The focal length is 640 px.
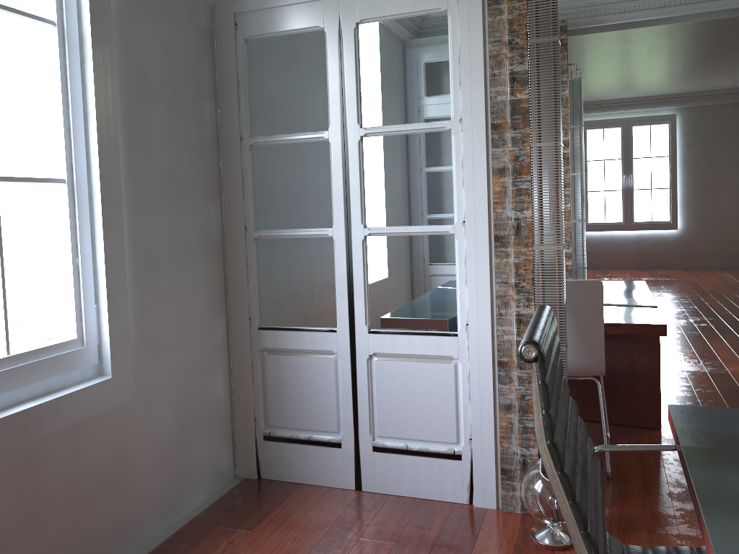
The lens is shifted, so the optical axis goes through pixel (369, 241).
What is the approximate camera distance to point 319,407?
2.92 metres

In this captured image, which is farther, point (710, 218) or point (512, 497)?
point (710, 218)

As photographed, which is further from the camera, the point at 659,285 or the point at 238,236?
the point at 659,285

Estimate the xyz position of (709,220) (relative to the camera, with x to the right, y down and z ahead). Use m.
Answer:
(5.82, -0.36, 10.94)

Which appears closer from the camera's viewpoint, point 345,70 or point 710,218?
point 345,70

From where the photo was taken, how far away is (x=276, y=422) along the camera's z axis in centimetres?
301

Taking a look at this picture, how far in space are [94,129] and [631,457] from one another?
282 centimetres

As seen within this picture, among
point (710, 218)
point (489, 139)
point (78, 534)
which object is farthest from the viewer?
point (710, 218)

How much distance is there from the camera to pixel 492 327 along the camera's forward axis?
262 cm

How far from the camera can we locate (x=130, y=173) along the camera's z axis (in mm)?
2449

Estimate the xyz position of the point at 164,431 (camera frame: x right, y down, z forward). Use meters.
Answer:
(-0.84, 0.78, 2.61)

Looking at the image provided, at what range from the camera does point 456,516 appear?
260 cm

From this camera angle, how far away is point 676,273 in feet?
34.2

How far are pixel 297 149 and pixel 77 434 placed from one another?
4.76 ft

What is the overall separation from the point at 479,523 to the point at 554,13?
200cm

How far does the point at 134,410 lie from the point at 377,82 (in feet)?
5.40

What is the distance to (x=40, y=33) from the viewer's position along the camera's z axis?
7.80ft

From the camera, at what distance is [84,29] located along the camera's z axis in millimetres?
2306

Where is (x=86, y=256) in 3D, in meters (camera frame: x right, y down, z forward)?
(-1.03, 0.06, 2.32)

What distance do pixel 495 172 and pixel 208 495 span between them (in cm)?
191

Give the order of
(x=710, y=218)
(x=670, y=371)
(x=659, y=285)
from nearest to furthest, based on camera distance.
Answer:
(x=670, y=371) → (x=659, y=285) → (x=710, y=218)

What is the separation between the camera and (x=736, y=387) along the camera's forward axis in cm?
420

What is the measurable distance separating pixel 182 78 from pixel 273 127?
1.44 feet
